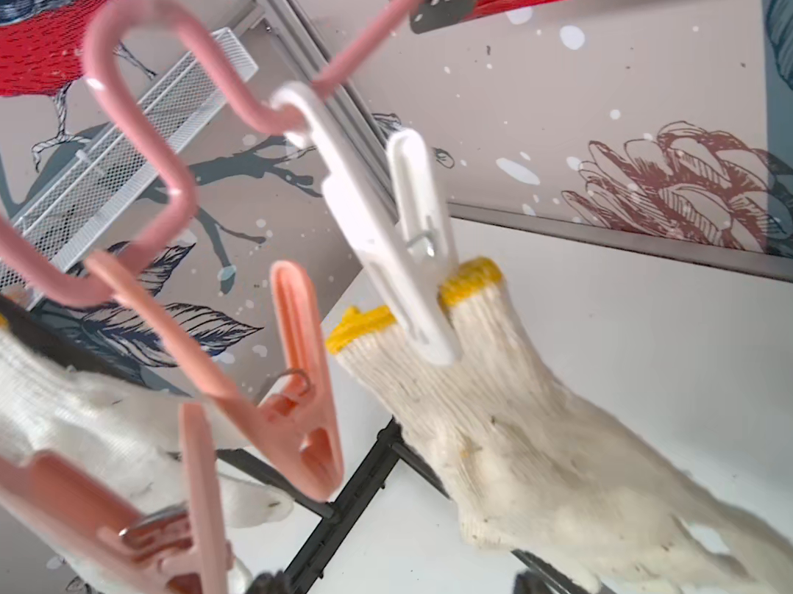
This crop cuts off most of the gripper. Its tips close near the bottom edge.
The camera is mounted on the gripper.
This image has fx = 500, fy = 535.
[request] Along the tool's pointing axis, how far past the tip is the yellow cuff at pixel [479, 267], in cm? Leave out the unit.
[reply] 6.1
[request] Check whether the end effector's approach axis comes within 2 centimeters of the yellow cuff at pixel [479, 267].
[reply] no
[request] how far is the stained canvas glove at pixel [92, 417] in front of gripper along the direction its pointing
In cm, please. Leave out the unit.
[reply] 12.4
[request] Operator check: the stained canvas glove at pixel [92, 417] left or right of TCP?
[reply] left
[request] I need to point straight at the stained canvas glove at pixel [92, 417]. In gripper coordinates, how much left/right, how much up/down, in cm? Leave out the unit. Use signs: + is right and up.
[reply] -14.3, -5.8
